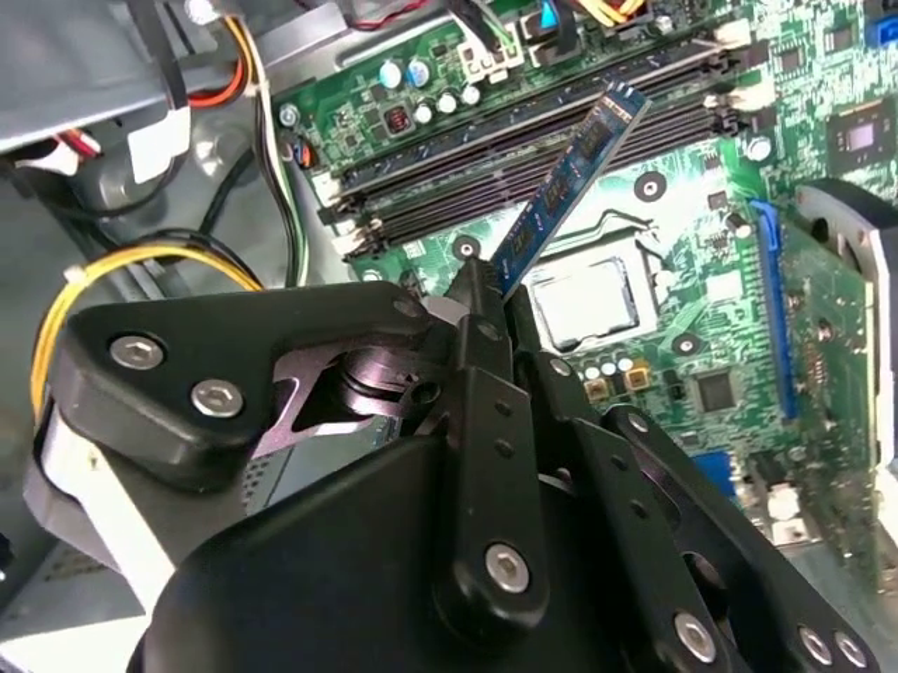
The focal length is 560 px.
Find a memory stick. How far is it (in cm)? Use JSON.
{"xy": [570, 175], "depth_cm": 14.4}
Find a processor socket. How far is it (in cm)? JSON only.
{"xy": [584, 302], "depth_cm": 23.3}
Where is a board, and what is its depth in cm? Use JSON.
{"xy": [688, 279], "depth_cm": 22.9}
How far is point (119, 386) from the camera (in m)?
0.07
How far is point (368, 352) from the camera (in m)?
0.11
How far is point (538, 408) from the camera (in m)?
0.12
